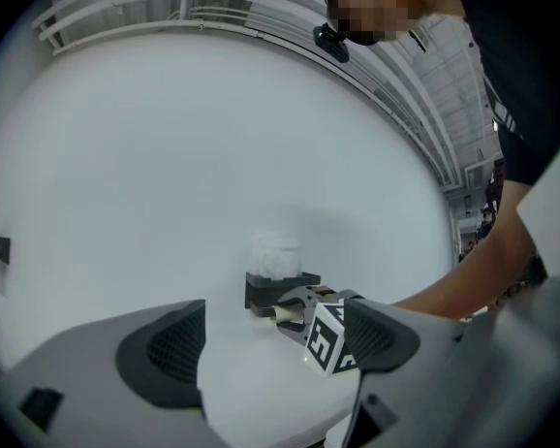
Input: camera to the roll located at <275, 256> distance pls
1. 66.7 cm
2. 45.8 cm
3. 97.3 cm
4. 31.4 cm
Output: 4.
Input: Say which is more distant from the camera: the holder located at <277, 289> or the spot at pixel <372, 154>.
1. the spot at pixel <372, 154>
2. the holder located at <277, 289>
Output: 1.
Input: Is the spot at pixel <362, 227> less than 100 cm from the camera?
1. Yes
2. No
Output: 1.
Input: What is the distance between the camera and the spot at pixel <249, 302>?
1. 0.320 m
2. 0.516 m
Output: 1.
